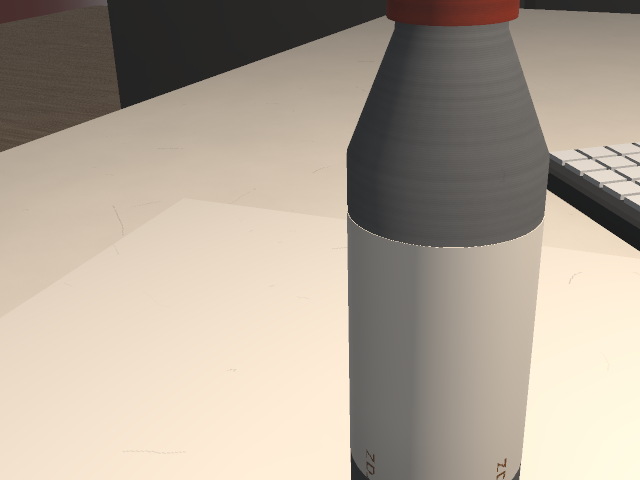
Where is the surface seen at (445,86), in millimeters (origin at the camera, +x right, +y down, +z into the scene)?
(27, -33, 175)

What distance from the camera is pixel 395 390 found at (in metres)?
0.202

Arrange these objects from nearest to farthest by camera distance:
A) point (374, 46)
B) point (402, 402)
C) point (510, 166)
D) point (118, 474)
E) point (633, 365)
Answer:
1. point (510, 166)
2. point (402, 402)
3. point (118, 474)
4. point (633, 365)
5. point (374, 46)

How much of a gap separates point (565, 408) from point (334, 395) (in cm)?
7.9

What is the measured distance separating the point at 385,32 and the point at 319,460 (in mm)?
779

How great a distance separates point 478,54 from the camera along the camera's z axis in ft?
0.573

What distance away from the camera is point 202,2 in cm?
143.9

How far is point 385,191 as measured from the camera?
0.183 m

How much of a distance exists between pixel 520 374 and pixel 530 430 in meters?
0.066

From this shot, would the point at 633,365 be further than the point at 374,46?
No

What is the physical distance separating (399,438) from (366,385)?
1.6 cm

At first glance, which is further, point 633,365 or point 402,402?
point 633,365

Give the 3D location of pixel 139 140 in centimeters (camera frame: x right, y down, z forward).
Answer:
(-13.0, -7.2, 58.0)

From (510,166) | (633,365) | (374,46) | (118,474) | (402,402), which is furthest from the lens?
(374,46)

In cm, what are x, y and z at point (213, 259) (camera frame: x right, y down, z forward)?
(-5.1, 0.9, 38.8)

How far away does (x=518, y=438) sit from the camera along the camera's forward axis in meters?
0.216

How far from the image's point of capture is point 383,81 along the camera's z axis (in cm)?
18.5

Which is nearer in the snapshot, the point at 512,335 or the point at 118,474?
the point at 512,335

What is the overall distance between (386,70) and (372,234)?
38 millimetres

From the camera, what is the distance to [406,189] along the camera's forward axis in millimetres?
179

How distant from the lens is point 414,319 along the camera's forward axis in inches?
7.53

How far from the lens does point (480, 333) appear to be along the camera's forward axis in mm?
191

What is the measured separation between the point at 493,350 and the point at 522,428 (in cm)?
3.6
